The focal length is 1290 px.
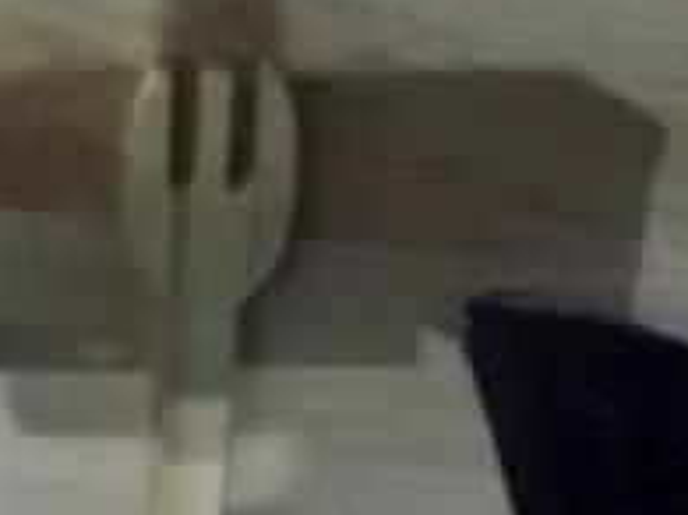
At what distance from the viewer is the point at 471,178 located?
0.645ft

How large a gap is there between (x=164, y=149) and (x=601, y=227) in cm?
6.9

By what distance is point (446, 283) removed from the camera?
0.207 metres

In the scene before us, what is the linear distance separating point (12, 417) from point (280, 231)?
60 millimetres

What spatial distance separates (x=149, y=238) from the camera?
18.9 cm

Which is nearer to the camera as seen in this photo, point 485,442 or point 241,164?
point 241,164

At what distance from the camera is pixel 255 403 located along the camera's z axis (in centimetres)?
21.7

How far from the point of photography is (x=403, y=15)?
181mm

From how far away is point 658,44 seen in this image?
187 millimetres

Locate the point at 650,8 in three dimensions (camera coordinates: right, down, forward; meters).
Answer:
(0.042, -0.034, 0.184)

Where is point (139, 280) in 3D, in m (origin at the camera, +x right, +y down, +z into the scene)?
(-0.032, 0.004, 0.201)

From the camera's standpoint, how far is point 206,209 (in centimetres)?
18.8

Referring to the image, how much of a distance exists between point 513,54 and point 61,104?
6.4cm

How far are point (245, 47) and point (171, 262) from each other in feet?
0.113

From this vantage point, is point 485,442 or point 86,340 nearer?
point 86,340

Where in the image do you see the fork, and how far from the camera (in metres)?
(199, 291), 0.195 metres

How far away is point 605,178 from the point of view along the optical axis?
0.199 m
